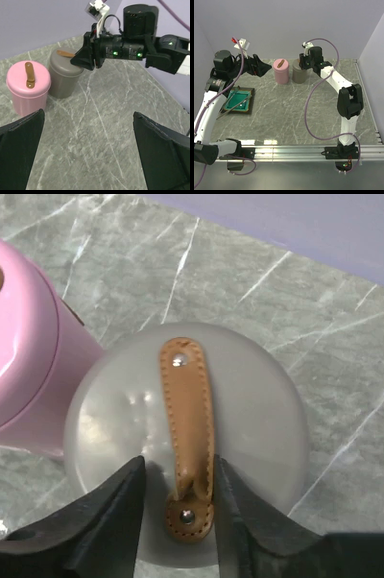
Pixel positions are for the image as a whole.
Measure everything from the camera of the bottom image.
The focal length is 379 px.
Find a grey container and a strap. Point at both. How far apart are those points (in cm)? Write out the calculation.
Grey container: pixel (260, 413), depth: about 15.5 cm
Strap: pixel (189, 422), depth: about 14.6 cm
Difference in the image plane: about 2.9 cm
Depth difference = 15.5 - 14.6 = 0.9 cm
Straight-line distance = sqrt(difference in the image plane^2 + depth difference^2) = sqrt(2.9^2 + 0.9^2) = 3.0 cm
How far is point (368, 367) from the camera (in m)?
0.317
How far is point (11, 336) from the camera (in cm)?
17.1
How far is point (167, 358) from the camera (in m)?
0.156
